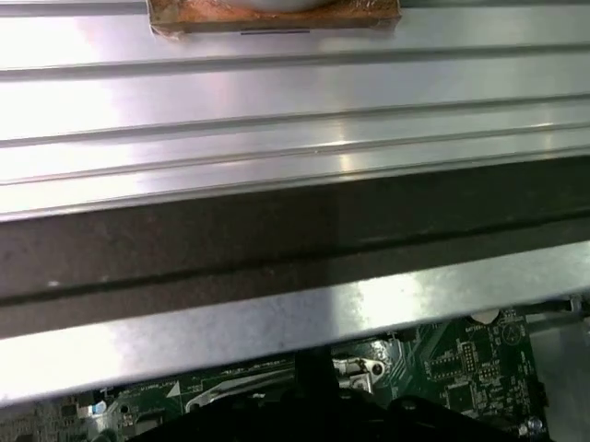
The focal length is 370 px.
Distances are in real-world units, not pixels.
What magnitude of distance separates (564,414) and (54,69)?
14.41 inches

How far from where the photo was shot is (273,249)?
0.041 metres

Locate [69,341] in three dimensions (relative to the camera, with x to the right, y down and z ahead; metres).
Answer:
(-0.023, 0.012, 0.037)

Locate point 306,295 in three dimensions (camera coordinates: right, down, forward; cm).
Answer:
(0.2, 0.8, 4.2)

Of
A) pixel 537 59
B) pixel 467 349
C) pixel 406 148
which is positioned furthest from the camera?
pixel 537 59

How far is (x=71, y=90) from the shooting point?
20.3 centimetres

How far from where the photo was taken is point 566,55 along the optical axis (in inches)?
10.31

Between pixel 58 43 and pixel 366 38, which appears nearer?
pixel 58 43

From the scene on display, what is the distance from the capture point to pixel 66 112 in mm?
202

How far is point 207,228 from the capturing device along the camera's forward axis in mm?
40

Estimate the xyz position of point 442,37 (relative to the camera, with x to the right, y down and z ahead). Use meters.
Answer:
(0.103, -0.129, 0.248)

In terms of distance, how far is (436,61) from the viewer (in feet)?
0.804

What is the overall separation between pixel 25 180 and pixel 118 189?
47mm

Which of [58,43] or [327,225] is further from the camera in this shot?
[58,43]

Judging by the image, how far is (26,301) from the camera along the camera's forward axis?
0.121 feet

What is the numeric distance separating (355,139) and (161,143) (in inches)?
4.52

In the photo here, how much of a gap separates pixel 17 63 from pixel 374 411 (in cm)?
24.5

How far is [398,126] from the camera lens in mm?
233

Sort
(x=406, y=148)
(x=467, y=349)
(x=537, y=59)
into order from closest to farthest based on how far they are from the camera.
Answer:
1. (x=467, y=349)
2. (x=406, y=148)
3. (x=537, y=59)

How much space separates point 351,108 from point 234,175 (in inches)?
3.41

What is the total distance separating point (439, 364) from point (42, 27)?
291 mm

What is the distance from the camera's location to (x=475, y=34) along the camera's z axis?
0.252 m

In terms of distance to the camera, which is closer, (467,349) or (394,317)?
(394,317)
